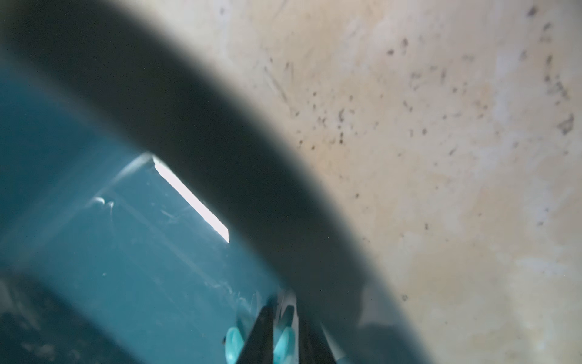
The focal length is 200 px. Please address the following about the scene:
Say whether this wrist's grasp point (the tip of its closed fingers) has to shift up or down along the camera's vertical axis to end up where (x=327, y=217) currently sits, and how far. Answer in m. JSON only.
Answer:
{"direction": "up", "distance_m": 0.041}

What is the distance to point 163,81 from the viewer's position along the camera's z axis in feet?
0.22

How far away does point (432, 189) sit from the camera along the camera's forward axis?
0.08m

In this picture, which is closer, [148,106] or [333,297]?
[148,106]

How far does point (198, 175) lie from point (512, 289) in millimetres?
149

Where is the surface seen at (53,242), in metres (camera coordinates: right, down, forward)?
(-0.097, 0.020, 0.084)

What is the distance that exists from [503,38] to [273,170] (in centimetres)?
8.5

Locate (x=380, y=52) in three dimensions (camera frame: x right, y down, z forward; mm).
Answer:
(31, -42, 66)

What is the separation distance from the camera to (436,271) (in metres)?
0.09

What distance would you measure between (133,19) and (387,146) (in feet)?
0.30

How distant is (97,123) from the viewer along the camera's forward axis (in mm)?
72

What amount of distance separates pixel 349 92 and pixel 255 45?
0.112 feet

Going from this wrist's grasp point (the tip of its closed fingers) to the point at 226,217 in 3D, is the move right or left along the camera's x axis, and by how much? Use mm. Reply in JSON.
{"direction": "left", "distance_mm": 25}

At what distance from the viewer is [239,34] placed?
6.5cm

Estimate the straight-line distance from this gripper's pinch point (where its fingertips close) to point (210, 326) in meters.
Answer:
0.04

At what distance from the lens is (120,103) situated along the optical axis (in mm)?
70

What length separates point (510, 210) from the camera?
0.272 feet

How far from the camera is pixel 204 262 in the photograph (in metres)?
0.09

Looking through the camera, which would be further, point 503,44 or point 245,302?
point 245,302

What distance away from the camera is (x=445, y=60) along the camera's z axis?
0.220ft

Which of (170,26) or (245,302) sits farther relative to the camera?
(245,302)

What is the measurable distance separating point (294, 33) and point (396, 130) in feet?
0.15

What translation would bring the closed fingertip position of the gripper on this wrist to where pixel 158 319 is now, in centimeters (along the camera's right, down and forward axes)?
(-6.2, 0.6, 0.1)

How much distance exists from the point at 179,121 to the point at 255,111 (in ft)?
0.09

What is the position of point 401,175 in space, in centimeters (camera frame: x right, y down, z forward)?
(4.4, -0.6, 7.9)
